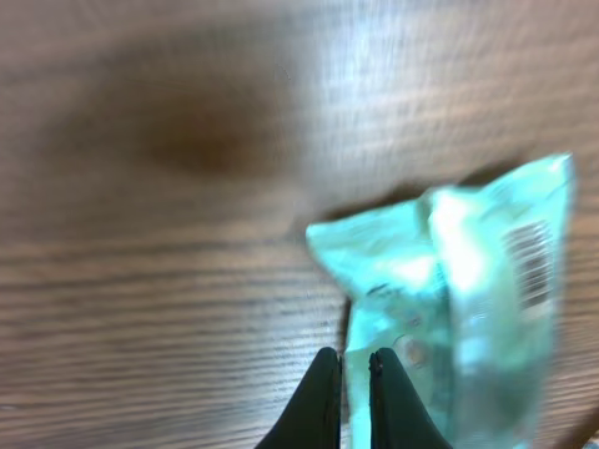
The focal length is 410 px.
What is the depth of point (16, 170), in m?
0.12
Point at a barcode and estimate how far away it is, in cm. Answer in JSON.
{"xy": [529, 237], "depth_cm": 12.1}
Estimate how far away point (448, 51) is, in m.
0.13
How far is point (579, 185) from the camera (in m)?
0.16
